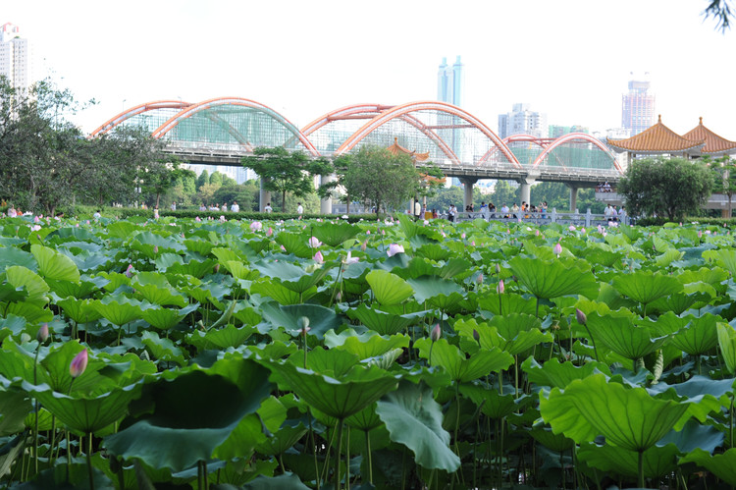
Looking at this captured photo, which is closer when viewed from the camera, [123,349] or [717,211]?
[123,349]

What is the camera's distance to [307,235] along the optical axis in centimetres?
322

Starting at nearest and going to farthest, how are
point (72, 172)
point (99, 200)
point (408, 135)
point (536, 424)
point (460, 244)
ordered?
point (536, 424)
point (460, 244)
point (72, 172)
point (99, 200)
point (408, 135)

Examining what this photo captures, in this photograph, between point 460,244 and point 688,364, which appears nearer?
point 688,364

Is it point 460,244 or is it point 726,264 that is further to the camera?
point 460,244

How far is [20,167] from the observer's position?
1427cm

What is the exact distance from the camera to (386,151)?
1337 inches

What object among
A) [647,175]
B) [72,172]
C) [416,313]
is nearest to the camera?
[416,313]

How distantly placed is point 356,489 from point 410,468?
264 millimetres

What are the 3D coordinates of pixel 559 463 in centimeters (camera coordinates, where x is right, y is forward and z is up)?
(41, 133, -47)

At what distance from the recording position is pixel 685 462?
1086 mm

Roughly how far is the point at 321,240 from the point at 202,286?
1387 mm

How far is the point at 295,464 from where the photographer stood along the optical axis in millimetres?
1231

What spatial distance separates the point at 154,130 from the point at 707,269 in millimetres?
54368

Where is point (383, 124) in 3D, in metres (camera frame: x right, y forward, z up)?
(1.36, 54.97, 10.80)

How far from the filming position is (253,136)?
6081cm

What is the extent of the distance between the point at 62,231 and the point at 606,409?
3.55 metres

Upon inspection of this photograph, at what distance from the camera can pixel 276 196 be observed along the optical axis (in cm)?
6362

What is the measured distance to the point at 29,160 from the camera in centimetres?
1422

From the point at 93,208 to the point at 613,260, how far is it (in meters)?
19.7

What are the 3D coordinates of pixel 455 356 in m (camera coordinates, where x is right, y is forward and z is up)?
(0.17, 1.18, -0.21)

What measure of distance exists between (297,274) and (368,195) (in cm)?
3113

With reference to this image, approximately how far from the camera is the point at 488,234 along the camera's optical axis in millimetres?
5488
